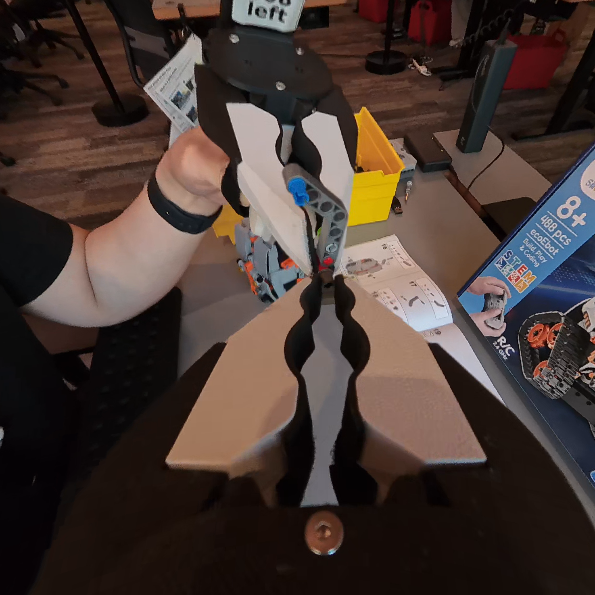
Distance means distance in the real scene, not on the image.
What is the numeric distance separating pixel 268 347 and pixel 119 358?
37.7cm

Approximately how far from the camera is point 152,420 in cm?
7.5

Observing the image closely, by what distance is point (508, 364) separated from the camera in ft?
1.10

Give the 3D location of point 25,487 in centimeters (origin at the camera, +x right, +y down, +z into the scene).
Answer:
(-23.3, 16.6, 30.4)

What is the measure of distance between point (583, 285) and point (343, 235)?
0.28 meters

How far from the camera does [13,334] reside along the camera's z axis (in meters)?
0.32

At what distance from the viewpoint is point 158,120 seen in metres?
2.58

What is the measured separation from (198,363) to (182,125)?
1581 mm

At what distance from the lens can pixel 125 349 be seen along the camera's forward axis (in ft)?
1.36

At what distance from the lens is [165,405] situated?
79mm

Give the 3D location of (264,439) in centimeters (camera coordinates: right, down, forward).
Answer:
(-0.6, 3.0, 6.8)

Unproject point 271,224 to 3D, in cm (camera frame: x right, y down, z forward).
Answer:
(-1.1, -3.5, 16.2)

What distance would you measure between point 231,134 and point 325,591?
0.591 ft

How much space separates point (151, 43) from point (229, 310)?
1.95 meters

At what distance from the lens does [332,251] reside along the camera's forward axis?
0.14 meters

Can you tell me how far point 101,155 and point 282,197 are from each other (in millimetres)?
2653

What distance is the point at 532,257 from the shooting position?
31.5cm

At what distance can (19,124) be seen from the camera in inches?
107.18
